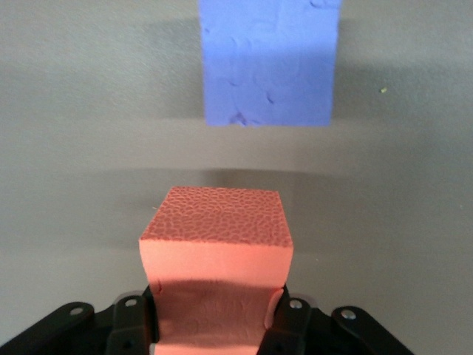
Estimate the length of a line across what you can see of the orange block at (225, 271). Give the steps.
True span ≈ 5.8 cm
Edges: (145, 271), (288, 271)
Span in pixels = 288 - 145 = 143 px
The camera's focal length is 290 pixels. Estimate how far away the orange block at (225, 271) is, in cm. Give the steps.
Depth = focal length · true span / span in pixels = 290 · 5.8 / 143 = 11.8 cm
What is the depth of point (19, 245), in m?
0.24
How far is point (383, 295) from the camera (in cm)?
24.7
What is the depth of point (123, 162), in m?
0.21
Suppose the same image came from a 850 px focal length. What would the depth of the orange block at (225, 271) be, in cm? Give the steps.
Depth = focal length · true span / span in pixels = 850 · 5.8 / 143 = 34.5 cm
